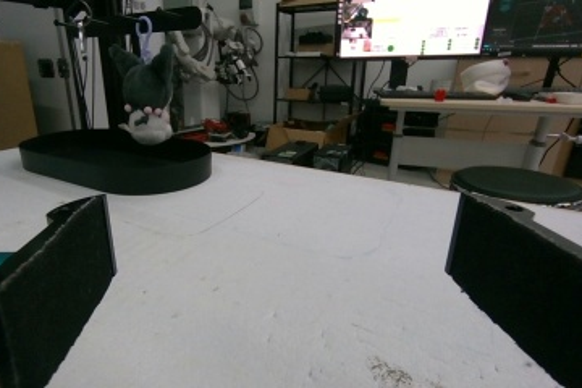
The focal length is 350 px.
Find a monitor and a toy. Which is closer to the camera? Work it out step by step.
Monitor: pixel (388, 28), depth ≈ 153.7 cm
Toy: pixel (146, 86), depth ≈ 44.6 cm
Compare the depths: 44.6 < 153.7
Answer: toy
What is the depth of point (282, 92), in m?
3.387
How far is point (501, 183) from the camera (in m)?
0.987
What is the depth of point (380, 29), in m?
1.552
